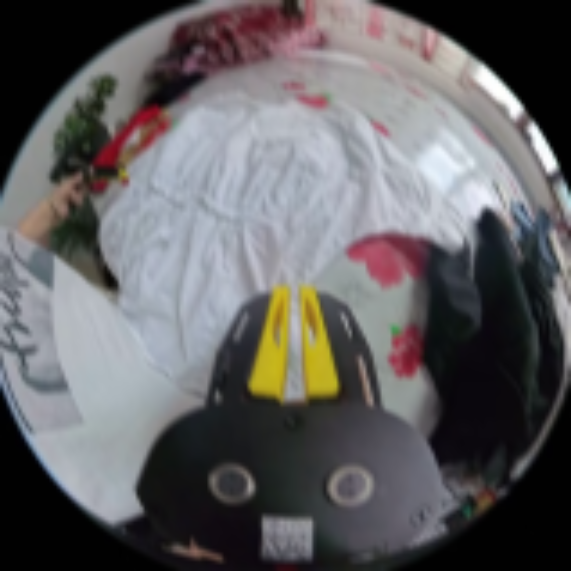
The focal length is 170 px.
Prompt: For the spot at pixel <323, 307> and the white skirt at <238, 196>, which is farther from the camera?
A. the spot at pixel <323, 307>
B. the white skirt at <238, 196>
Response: B

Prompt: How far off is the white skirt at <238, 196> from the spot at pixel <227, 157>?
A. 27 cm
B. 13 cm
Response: B

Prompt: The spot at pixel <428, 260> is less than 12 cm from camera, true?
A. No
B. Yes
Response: A

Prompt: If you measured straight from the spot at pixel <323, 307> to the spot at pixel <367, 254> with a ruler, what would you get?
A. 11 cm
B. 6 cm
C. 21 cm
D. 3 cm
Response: C

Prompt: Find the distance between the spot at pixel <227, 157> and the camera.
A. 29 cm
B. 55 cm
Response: A

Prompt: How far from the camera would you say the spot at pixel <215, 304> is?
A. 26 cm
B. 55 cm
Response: A

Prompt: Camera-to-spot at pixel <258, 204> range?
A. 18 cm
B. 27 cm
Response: B

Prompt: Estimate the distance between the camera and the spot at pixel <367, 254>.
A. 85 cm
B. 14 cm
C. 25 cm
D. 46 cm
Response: C

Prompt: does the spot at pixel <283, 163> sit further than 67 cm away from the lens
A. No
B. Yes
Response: A

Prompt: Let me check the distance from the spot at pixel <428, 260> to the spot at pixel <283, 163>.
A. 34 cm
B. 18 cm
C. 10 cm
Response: A

